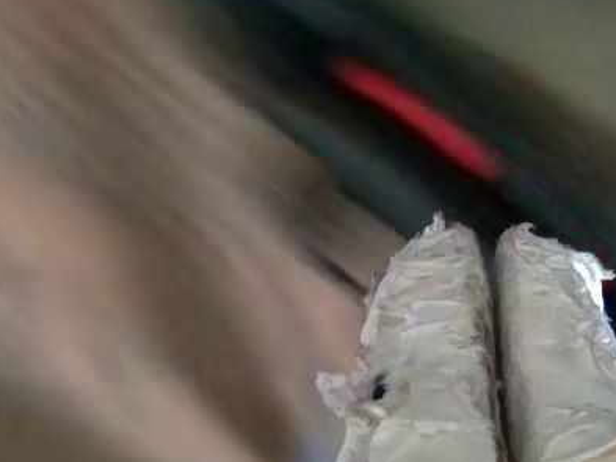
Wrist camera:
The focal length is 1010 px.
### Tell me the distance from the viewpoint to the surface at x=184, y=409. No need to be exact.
About 0.44 m

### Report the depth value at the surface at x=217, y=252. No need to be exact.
About 0.42 m

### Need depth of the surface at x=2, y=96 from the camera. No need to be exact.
About 0.44 m

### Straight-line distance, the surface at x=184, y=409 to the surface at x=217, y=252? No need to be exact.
About 0.07 m

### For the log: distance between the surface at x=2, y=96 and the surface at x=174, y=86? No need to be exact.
About 0.08 m

